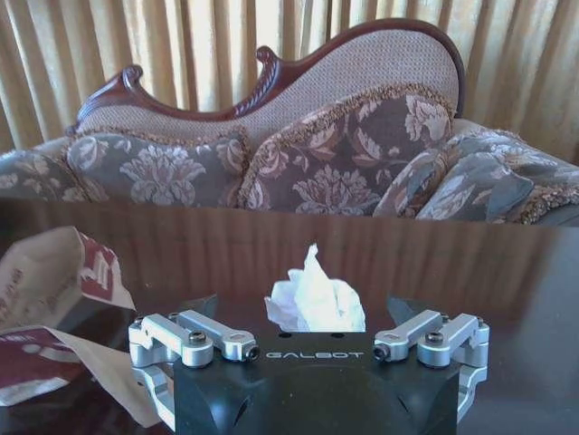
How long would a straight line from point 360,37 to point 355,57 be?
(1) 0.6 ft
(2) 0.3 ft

(2) 0.3 ft

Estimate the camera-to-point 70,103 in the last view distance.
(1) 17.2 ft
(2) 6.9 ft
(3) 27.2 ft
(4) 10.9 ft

(2) 6.9 ft

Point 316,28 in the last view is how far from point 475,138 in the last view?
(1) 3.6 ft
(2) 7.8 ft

(1) 3.6 ft

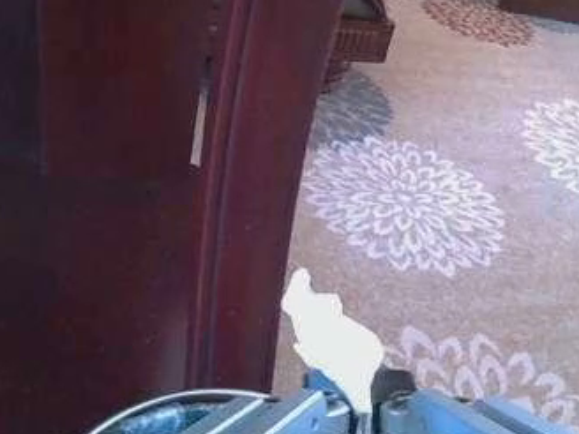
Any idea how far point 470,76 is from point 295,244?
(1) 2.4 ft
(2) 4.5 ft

(1) 2.4 ft

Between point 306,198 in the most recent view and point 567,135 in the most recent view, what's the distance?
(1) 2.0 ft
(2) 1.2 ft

(1) 2.0 ft

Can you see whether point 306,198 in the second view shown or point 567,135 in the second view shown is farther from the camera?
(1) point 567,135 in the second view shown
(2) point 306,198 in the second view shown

(1) point 567,135 in the second view shown

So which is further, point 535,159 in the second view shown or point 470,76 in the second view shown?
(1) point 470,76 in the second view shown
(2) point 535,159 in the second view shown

(1) point 470,76 in the second view shown

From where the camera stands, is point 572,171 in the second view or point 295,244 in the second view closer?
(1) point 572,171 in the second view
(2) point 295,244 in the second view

(2) point 295,244 in the second view

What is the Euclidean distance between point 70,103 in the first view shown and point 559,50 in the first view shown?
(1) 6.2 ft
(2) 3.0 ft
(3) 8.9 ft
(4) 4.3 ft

(3) 8.9 ft

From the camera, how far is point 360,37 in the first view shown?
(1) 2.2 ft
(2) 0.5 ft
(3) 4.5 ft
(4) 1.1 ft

(3) 4.5 ft

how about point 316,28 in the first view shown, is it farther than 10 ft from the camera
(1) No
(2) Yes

(1) No

